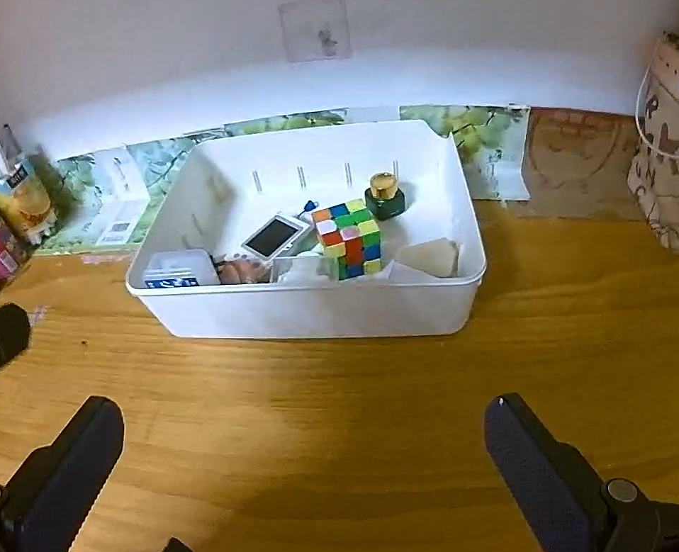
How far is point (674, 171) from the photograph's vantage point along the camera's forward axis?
368 mm

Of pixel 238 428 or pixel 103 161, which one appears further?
pixel 103 161

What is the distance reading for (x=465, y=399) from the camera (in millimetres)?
348

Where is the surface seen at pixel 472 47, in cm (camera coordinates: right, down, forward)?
(14.8, -24.6, 41.4)

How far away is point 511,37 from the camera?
0.397 meters

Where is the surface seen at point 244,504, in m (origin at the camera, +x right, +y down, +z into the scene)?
(-0.073, 0.182, 0.308)

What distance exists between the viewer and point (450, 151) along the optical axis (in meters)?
0.460

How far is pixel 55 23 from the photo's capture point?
39.2cm

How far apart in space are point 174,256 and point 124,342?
13.6 centimetres

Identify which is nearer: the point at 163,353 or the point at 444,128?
the point at 163,353

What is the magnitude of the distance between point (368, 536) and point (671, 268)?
43.1 centimetres

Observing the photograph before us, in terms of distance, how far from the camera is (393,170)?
529mm

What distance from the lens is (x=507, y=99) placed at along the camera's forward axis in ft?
1.488

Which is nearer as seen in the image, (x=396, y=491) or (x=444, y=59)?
(x=396, y=491)

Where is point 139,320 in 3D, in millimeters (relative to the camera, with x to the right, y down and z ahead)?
(-222, 50, 449)

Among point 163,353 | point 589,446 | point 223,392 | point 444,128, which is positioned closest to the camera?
point 589,446

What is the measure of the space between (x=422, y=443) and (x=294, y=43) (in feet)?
1.364

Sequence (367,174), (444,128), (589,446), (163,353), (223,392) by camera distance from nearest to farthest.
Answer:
(589,446)
(223,392)
(163,353)
(444,128)
(367,174)

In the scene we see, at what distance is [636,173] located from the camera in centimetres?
47.3

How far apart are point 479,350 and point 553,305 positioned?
0.313 ft

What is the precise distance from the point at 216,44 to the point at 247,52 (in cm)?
3.8

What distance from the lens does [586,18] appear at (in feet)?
1.189

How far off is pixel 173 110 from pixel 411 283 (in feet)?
1.240
